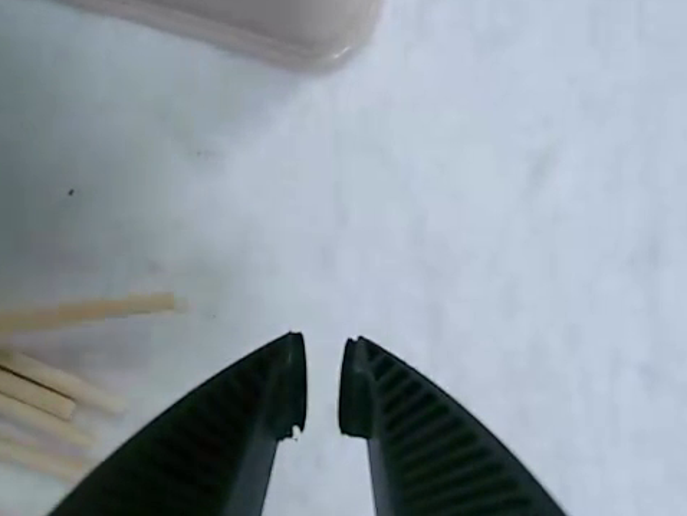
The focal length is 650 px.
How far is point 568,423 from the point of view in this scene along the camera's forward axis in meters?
0.18

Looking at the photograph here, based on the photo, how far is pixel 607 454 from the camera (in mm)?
184

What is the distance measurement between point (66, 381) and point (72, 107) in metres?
0.08

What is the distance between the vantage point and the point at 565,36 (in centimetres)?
19.0

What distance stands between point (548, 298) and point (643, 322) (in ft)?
0.09

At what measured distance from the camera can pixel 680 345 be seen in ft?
0.61

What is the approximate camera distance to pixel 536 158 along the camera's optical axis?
0.19 m

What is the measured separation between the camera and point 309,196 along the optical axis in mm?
185

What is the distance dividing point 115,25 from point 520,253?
132 mm

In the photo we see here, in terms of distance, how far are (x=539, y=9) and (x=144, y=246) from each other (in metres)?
0.13

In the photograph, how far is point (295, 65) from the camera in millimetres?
186

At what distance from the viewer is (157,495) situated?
0.291 ft

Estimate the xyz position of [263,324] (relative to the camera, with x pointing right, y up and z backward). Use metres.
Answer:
(-0.023, -0.019, -0.183)

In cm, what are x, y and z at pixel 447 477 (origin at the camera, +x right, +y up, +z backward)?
(1.5, -3.2, -9.4)

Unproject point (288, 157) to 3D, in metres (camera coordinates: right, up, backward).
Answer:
(-0.016, 0.029, -0.186)

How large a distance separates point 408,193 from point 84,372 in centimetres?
10.4

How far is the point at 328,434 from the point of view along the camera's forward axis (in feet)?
0.60
